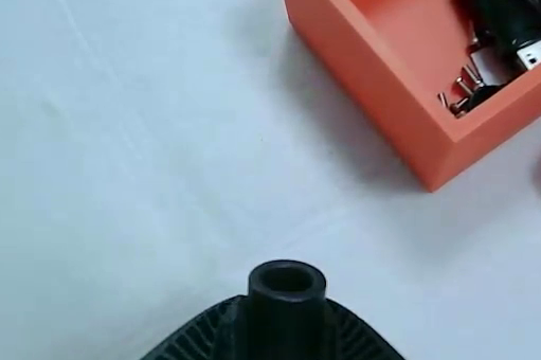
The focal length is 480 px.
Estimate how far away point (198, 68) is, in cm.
21.8
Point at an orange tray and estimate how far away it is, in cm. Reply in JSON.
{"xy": [368, 86], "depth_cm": 17.8}
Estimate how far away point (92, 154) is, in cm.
21.7
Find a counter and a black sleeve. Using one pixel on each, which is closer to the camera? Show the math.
Counter: at (109, 147), depth ≈ 21.6 cm
Black sleeve: at (285, 307), depth ≈ 11.8 cm
Comparison: 11.8 < 21.6
Closer: black sleeve
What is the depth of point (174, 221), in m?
0.204
